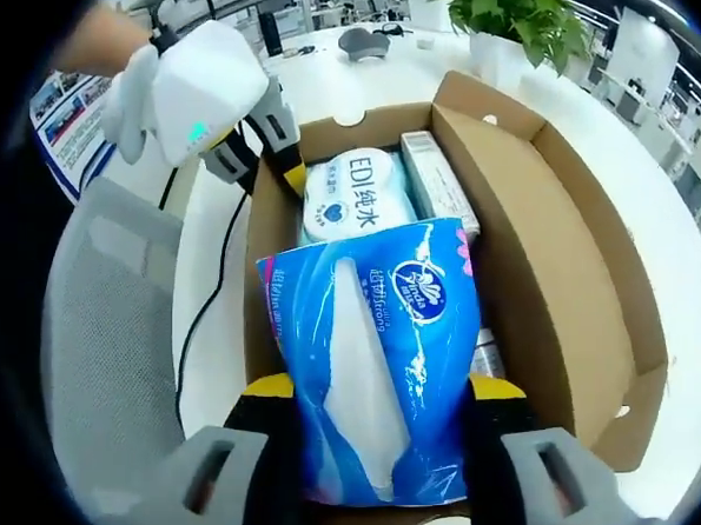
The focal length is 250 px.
closer one? the slim white carton located at (441, 184) / point (358, 84)
Return JSON.
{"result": "slim white carton located at (441, 184)"}
Please identify which of point (354, 356) and point (470, 152) is nearest the camera. Return JSON.
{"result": "point (354, 356)"}
the depth at the open brown cardboard shoe box located at (569, 256)? Measure in centimetres. Return JSON.
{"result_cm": 12.4}
Which object lies further away from the lens, point (391, 163) or the soft blue plastic tissue pack located at (375, 372)? Return JSON.
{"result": "point (391, 163)"}
